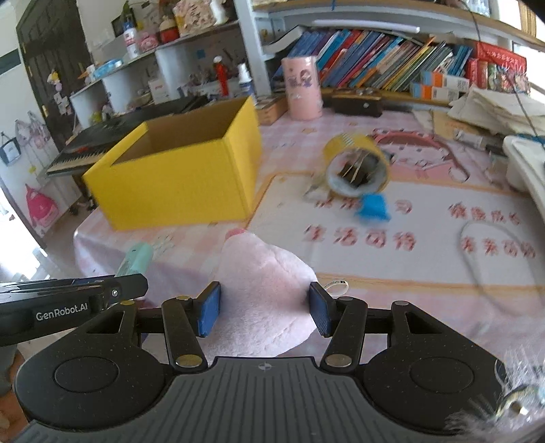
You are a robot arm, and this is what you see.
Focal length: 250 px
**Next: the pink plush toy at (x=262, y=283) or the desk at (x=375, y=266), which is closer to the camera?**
The pink plush toy is nearer the lens.

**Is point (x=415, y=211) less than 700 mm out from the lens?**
Yes

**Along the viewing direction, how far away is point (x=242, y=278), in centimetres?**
Its depth is about 13.1 cm.

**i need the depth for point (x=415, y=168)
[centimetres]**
Roughly 36.3 cm.

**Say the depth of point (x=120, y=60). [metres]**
I'd say 0.841 m.

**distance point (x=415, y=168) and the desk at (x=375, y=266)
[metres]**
Around 0.228 m, point to point.

